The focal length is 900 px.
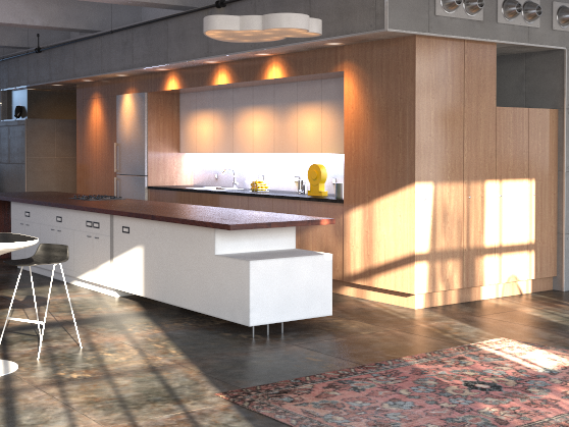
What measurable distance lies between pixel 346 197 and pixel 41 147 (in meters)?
8.19

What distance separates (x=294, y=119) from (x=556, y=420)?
21.6 feet

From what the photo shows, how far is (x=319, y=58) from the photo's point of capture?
10032 millimetres

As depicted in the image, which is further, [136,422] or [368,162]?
[368,162]

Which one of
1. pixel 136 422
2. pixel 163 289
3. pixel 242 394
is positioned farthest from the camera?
pixel 163 289

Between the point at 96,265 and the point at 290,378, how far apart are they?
424cm

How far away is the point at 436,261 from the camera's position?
9.16 metres

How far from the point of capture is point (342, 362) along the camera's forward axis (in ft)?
22.4

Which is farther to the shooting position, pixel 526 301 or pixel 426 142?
pixel 526 301

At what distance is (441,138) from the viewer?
9.10m

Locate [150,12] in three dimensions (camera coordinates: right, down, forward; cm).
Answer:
(-215, -321, 1424)

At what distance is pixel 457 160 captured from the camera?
926cm

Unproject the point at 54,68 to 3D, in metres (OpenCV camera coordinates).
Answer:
(-3.82, -2.40, 14.80)

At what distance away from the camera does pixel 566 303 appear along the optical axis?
373 inches

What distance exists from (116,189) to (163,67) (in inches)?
106

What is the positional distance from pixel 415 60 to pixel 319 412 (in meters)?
4.41

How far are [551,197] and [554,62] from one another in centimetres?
152

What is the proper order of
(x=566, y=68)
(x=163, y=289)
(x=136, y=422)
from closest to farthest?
(x=136, y=422) < (x=163, y=289) < (x=566, y=68)

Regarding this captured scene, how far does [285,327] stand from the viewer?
8117 millimetres

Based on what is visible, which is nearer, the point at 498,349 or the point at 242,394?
the point at 242,394

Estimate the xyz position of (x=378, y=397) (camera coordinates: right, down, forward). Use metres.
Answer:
(0.60, 1.17, 5.82)

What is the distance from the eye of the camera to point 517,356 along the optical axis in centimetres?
694

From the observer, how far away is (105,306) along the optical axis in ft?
30.0
